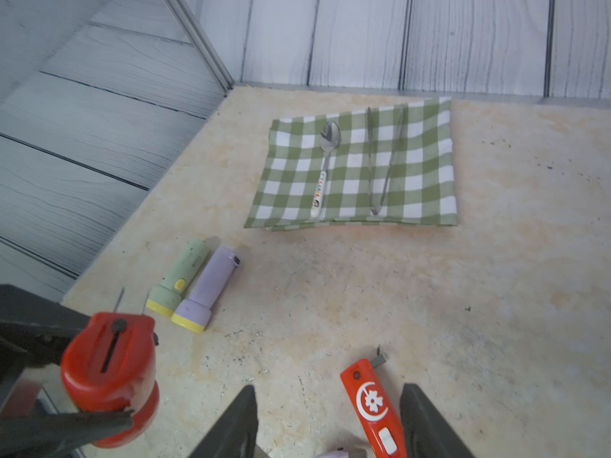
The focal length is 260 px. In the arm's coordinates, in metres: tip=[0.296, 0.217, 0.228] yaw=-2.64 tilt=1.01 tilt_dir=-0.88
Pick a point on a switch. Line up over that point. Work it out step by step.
Switch: at (383, 433)
Spot straight below the gripper: (388, 398)
Offset right in the image ≈ -0.007 m
Offset up in the image ≈ -0.026 m
Image right, in the arm's axes = (cos(yaw), sin(yaw)) = (cos(-2.64), sin(-2.64)) = (-0.877, -0.481)
Image up, in the arm's axes = (-sin(yaw), cos(yaw)) = (0.481, -0.877)
Move = offset right × image right + offset up × image up = -0.007 × (-0.877, -0.481) + (-0.026) × (0.481, -0.877) = (-0.006, 0.026) m
New position = tip + move = (0.296, 0.217) + (-0.006, 0.026) = (0.290, 0.243) m
Length of the move = √((-0.006)² + 0.026²) = 0.027 m
Lined up already (within 0.02 m)? 0.027 ≥ 0.02, so no
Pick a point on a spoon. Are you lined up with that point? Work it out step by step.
Spoon: at (329, 134)
Spot straight below the gripper: (388, 398)
Offset right in the image ≈ -0.060 m
Offset up in the image ≈ 0.359 m
Image right, in the arm's axes = (cos(yaw), sin(yaw)) = (cos(-2.64), sin(-2.64)) = (-0.877, -0.481)
Image up, in the arm's axes = (-sin(yaw), cos(yaw)) = (0.481, -0.877)
Move = offset right × image right + offset up × image up = -0.060 × (-0.877, -0.481) + 0.359 × (0.481, -0.877) = (0.225, -0.286) m
New position = tip + move = (0.296, 0.217) + (0.225, -0.286) = (0.521, -0.069) m
Length of the move = √(0.225² + (-0.286)²) = 0.364 m
Lined up (within 0.02 m)? 0.364 ≥ 0.02, so no
